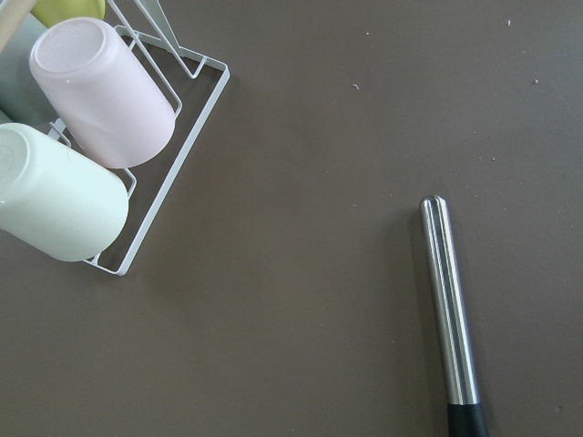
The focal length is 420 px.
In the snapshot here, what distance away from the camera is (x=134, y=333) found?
37.1 cm

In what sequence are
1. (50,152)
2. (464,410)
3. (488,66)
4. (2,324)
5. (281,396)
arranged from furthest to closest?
1. (488,66)
2. (2,324)
3. (281,396)
4. (464,410)
5. (50,152)

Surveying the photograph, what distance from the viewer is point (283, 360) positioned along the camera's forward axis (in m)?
0.36

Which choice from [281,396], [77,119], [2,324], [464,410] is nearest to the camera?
[77,119]

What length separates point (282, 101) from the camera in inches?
16.67

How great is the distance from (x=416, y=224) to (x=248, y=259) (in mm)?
157

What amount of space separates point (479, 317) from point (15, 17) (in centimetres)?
40.2

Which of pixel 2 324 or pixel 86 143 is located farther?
pixel 2 324

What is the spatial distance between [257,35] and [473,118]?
23.5cm

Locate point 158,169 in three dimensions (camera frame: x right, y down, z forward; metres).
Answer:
(-0.129, -0.049, 0.408)

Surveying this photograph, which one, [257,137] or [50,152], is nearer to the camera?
[50,152]

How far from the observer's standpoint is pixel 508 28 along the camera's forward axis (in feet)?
1.43

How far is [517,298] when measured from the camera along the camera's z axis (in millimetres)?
366

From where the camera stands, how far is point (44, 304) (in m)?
0.38

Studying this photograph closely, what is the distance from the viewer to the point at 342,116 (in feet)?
1.37

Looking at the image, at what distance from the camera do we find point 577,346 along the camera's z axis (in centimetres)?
35.4

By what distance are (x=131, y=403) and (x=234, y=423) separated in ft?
0.29

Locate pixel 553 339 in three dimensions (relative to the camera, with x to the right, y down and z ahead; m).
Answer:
(0.221, 0.100, 0.357)

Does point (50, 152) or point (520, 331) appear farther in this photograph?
point (520, 331)

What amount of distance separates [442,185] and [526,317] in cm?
13.5

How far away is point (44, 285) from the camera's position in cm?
38.5

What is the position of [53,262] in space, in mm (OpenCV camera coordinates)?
(-220, 38, 390)

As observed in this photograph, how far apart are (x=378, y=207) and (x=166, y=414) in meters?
0.26
